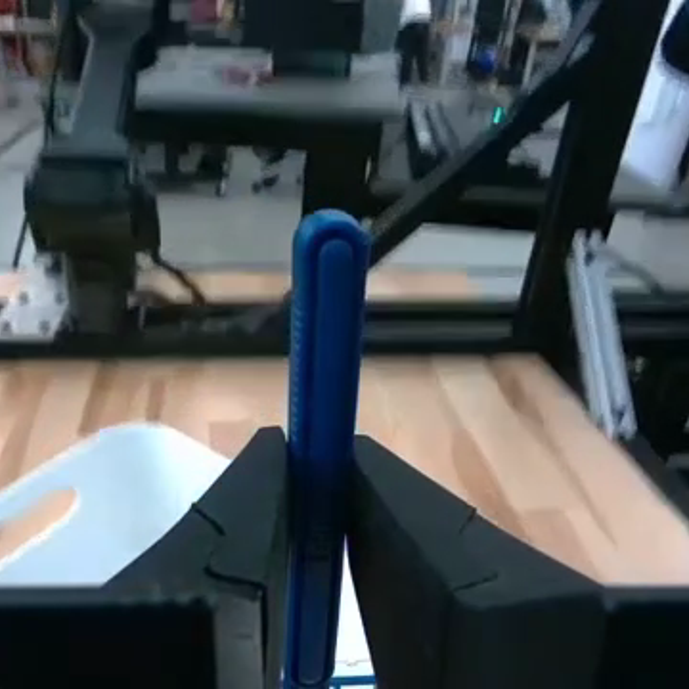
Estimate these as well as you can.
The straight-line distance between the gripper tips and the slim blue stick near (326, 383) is 0.023m.
